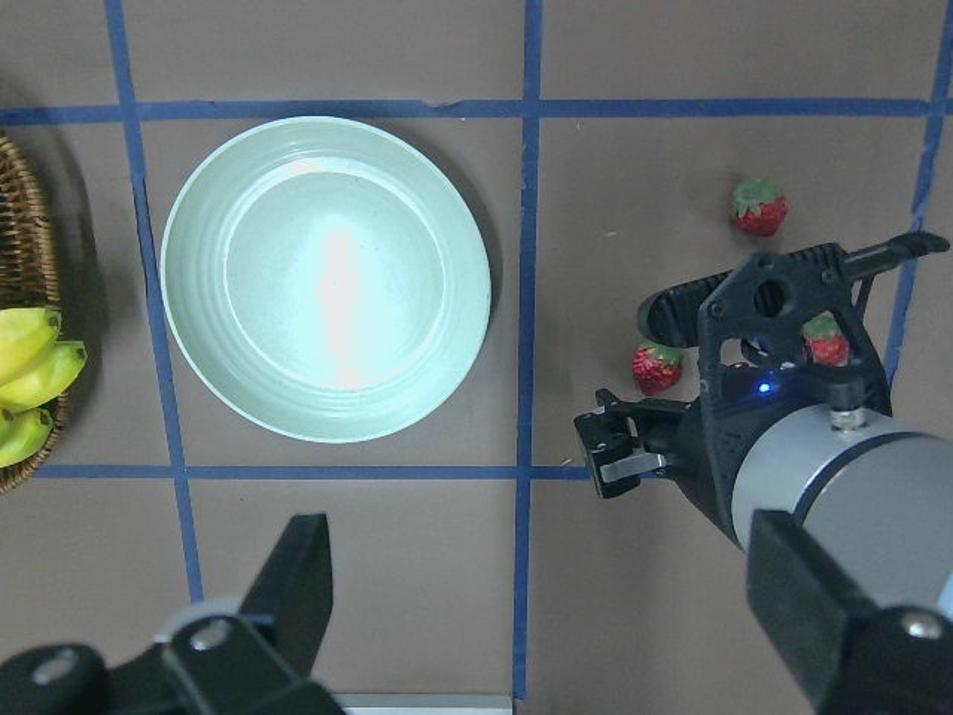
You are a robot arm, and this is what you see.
Moving straight along its axis, the tool tip reaches the level of the plate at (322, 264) after 0.284 metres.
Relative to my fingers, the plate is on my left.
The up/down offset of the plate from the tool axis, in the gripper's own frame, is 0.037 metres up.
